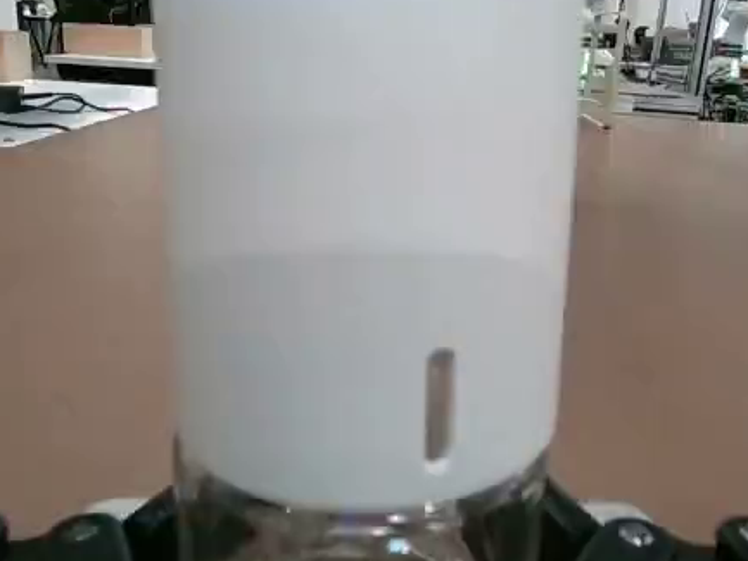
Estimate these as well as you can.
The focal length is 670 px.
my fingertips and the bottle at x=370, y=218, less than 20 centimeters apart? yes
